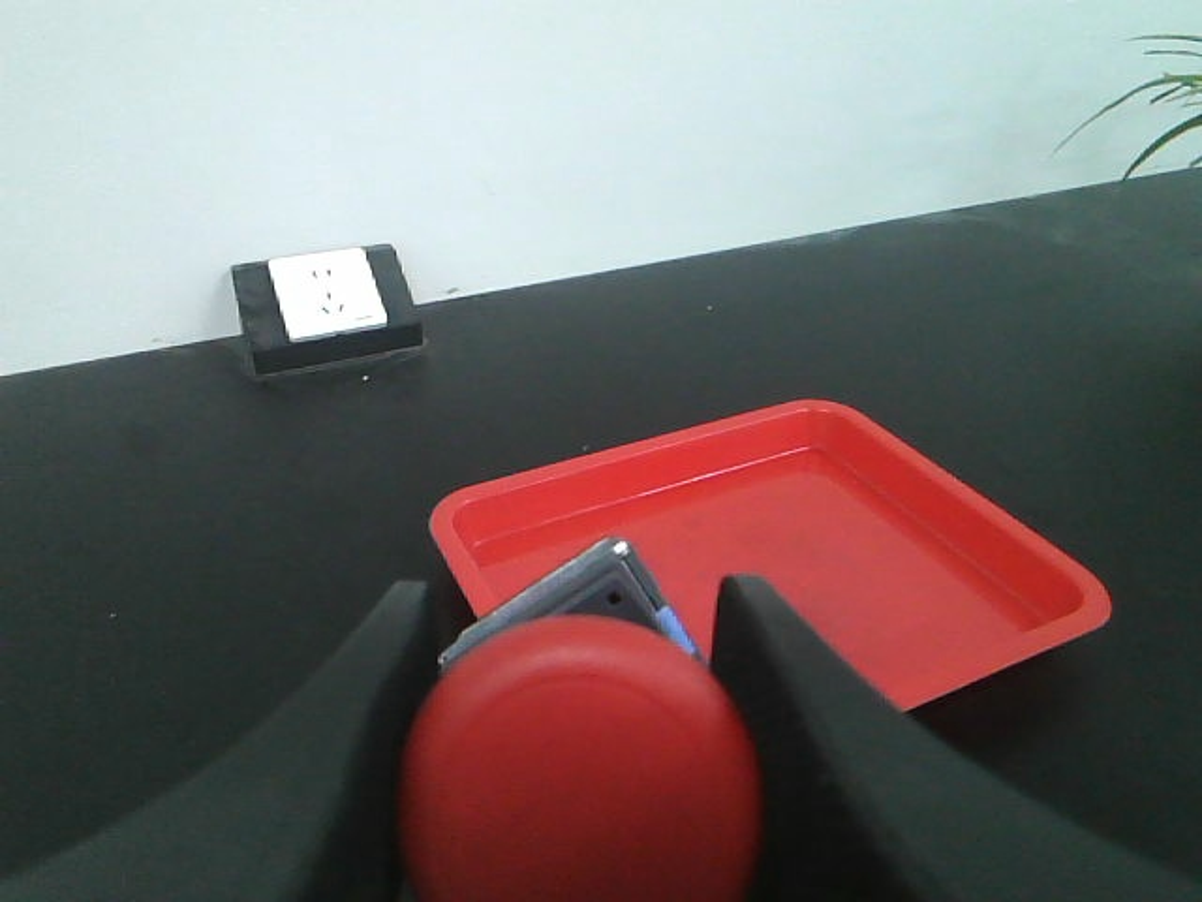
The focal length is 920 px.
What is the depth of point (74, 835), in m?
0.425
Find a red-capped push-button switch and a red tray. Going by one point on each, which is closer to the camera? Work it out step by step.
Red-capped push-button switch: pixel (579, 762), depth ≈ 8.0 cm
Red tray: pixel (1054, 587), depth ≈ 53.7 cm
Depths: 8.0 < 53.7
Closer: red-capped push-button switch
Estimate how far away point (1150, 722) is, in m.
0.483
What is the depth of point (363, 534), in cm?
61.2
